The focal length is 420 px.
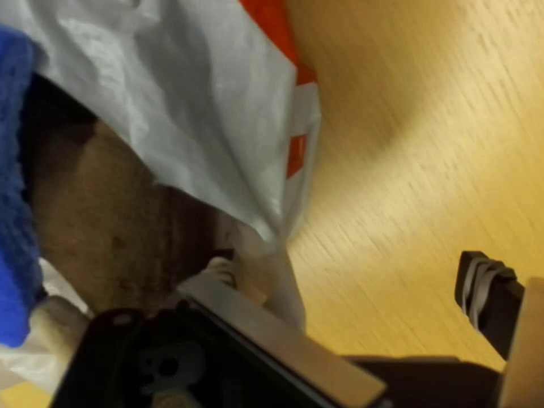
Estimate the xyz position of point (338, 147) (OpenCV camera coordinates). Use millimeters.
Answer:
(35, -30, 221)

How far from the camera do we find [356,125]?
215mm

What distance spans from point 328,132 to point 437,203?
72mm

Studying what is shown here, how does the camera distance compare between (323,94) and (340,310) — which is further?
(340,310)

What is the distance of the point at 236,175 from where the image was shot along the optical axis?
0.146 metres

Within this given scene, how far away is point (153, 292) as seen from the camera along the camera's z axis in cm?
13.5

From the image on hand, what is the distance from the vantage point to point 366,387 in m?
0.074

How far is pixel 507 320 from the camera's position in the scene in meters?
0.130

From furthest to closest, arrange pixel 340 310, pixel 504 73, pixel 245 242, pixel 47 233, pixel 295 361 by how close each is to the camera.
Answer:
pixel 340 310, pixel 504 73, pixel 245 242, pixel 47 233, pixel 295 361

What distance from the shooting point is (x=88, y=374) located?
8.5 cm

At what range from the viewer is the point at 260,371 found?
8.4 centimetres

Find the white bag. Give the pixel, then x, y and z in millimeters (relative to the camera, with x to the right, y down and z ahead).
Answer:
(210, 102), at (-21, -35, 144)

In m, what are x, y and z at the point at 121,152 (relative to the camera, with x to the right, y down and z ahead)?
(-0.047, -0.016, 0.131)

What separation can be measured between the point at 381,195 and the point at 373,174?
0.013 m

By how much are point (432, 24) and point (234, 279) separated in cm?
14.8

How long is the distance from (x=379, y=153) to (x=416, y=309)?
0.344ft

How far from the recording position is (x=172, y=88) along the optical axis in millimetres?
130

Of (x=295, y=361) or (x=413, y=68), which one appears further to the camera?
(x=413, y=68)
